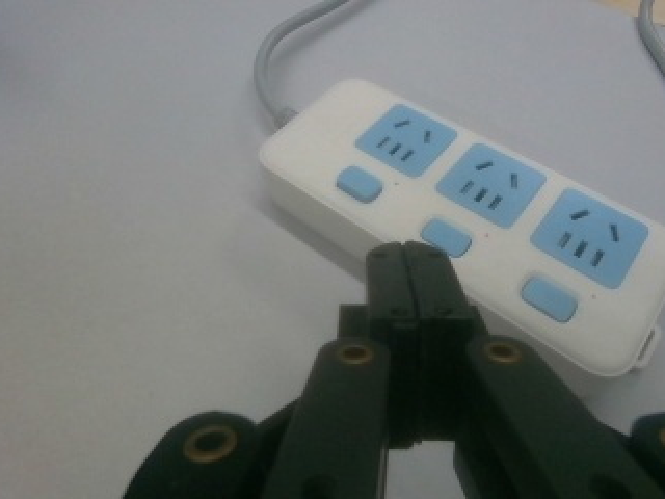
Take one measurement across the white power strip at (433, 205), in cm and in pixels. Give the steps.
Physical size ≈ 16.4 cm
Opposite edges: (283, 129), (655, 319)
Size in the image = sqrt((655 - 283)^2 + (319 - 129)^2) = 418 px
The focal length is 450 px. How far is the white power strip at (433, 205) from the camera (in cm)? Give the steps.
Distance = focal length * physical size / size in the image = 450 * 16.4 / 418 = 17.7 cm
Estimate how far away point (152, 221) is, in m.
0.216
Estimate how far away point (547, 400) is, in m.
0.061
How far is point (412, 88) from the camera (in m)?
0.262
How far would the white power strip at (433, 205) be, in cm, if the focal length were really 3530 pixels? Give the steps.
Distance = focal length * physical size / size in the image = 3530 * 16.4 / 418 = 138.5 cm
